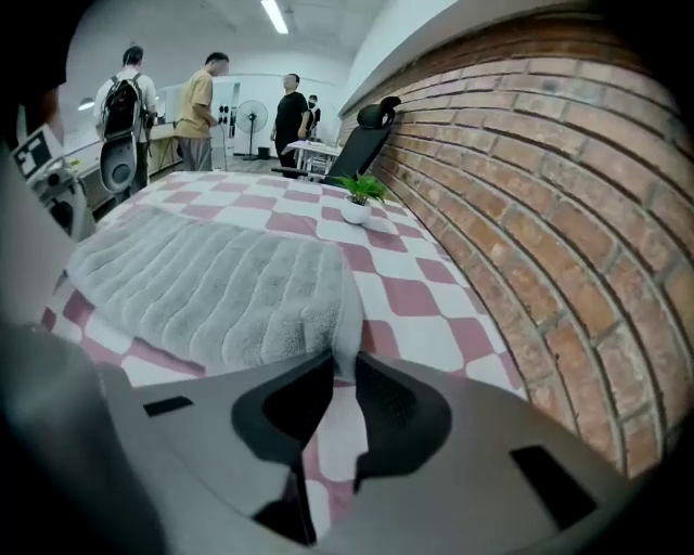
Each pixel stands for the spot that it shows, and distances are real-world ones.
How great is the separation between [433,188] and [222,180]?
58.8 centimetres

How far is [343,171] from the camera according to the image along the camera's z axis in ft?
2.522

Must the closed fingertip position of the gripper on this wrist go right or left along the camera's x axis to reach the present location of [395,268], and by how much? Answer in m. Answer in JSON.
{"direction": "right", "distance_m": 0.083}

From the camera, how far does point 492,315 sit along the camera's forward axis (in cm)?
23.3

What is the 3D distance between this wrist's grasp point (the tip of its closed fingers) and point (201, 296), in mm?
139

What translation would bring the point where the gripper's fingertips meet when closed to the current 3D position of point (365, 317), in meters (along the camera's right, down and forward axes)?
(0.027, -0.006, 0.068)

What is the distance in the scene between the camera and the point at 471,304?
0.814 feet

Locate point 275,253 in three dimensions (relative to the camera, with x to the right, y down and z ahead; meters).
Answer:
(-0.086, -0.026, 0.186)

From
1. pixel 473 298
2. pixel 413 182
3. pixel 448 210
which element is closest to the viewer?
pixel 473 298

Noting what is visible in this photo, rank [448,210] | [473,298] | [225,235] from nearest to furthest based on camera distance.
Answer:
[225,235], [473,298], [448,210]

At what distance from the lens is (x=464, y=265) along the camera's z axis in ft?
1.014

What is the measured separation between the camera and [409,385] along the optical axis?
0.062 m

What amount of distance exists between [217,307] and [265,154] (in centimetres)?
490.6

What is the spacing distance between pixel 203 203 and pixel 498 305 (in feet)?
1.920

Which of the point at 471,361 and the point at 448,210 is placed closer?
the point at 471,361

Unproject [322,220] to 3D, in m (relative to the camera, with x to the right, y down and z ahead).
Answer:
(-0.047, -0.102, 0.298)

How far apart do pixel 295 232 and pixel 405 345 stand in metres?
0.221

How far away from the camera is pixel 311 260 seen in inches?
7.59

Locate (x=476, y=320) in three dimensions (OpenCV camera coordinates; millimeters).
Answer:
(212, 75, 222)

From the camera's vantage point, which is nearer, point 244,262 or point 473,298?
point 244,262

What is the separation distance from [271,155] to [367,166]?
4.312 meters

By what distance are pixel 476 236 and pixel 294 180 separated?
0.496 metres

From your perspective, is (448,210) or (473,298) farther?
(448,210)

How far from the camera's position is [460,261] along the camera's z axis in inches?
12.59

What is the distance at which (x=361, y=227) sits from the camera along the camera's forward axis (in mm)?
322

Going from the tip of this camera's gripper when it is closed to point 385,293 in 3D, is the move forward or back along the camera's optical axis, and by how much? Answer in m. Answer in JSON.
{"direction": "forward", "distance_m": 0.102}

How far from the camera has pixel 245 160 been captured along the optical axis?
10.357 ft
